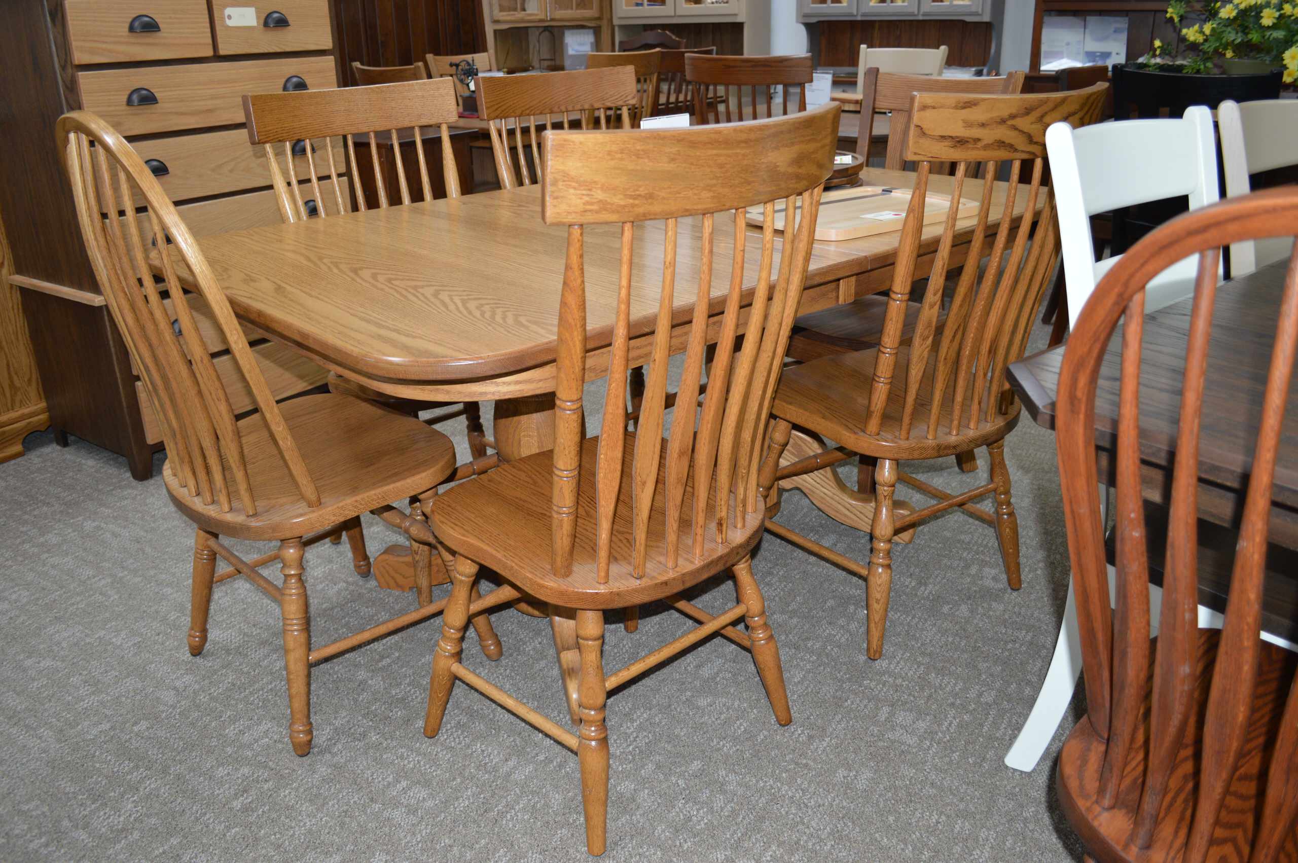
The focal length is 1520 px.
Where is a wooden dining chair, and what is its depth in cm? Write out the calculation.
Location: (643, 474)
Edge pixels: (591, 853), (731, 126)
Span in pixels = √((731 - 591)² + (853 - 126)²) = 740 px
Physical span ≈ 109.6 cm
Distance from the camera = focal length · physical span / span in pixels = 1520 · 109.6 / 740 = 225.1 cm
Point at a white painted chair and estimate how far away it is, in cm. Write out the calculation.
Location: (1078, 199)
Edge pixels: (1036, 764), (1140, 121)
Span in pixels = √((1140 - 1036)² + (764 - 121)²) = 651 px
Physical span ≈ 100.3 cm
Distance from the camera = focal length · physical span / span in pixels = 1520 · 100.3 / 651 = 234.2 cm
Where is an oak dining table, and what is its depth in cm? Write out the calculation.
Location: (504, 298)
Edge pixels: (186, 279), (1016, 221)
Span in pixels = √((1016 - 186)² + (279 - 221)²) = 832 px
Physical span ≈ 136.0 cm
Distance from the camera = focal length · physical span / span in pixels = 1520 · 136.0 / 832 = 248.5 cm
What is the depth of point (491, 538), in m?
2.366
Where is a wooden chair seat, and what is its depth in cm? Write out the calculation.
Location: (526, 528)
Edge pixels: (432, 510), (742, 557)
Span in pixels = √((742 - 432)² + (557 - 510)²) = 314 px
Physical span ≈ 48.9 cm
Distance from the camera = focal length · physical span / span in pixels = 1520 · 48.9 / 314 = 236.7 cm
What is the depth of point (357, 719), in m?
2.758
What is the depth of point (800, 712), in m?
2.758
